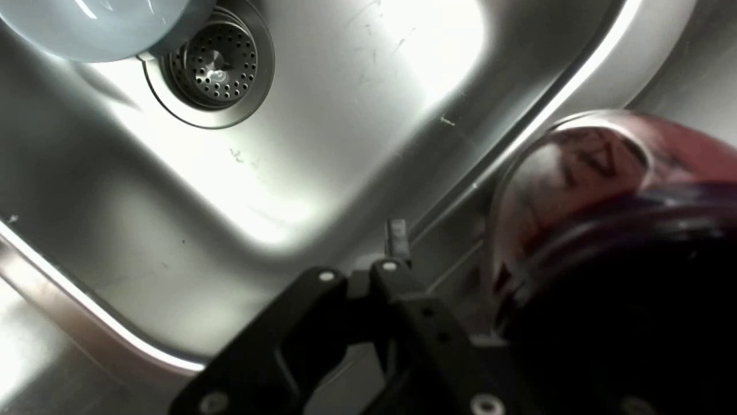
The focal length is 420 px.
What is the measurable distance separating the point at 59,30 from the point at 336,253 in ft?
0.939

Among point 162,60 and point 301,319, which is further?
point 162,60

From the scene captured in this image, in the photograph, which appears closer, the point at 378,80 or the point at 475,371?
the point at 475,371

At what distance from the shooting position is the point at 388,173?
1.183 feet

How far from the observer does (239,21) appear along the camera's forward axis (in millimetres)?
353

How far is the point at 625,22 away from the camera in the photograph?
0.633ft

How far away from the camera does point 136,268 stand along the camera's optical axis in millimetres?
300

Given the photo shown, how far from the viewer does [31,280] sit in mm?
250

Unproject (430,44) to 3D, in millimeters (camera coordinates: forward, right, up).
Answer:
(336, 47, 131)

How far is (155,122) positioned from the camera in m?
0.381

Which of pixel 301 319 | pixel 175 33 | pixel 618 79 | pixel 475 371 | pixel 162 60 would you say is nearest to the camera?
pixel 475 371

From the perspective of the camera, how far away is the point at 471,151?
1.116ft

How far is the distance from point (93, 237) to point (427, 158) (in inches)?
10.17

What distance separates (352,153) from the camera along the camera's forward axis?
0.363 metres

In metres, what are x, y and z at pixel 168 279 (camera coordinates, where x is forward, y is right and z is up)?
(0.309, -0.148, -0.052)

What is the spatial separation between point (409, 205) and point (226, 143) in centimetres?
17.1

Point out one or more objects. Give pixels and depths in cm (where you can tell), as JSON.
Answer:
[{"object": "pale round dish", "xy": [93, 24], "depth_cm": 35.6}, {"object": "drain", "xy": [220, 70], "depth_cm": 36.4}, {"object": "grey sink countertop", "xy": [672, 62]}, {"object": "cup", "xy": [618, 181]}, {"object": "shiny steel sink basin", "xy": [346, 139], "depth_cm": 36.1}]

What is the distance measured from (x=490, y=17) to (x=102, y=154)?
13.64 inches
